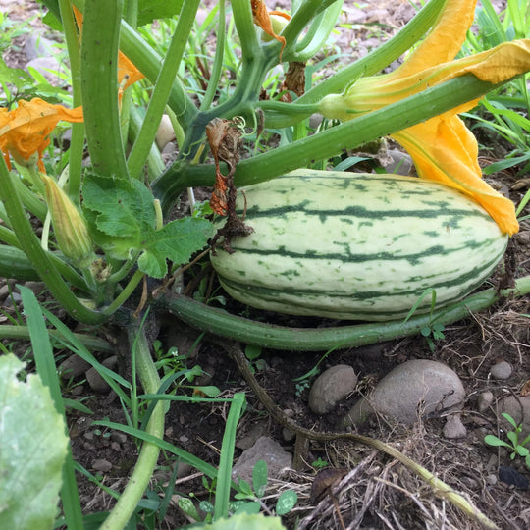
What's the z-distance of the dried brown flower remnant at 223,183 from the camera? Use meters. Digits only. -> 0.531
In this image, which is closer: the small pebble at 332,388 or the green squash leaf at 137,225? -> green squash leaf
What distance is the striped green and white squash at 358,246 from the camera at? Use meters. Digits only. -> 0.545
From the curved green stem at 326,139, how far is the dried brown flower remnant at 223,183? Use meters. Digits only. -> 0.066
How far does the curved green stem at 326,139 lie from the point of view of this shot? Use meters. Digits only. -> 0.507
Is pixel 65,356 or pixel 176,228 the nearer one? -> pixel 176,228
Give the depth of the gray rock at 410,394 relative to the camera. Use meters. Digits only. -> 0.531
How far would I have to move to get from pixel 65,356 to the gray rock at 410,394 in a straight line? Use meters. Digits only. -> 0.220
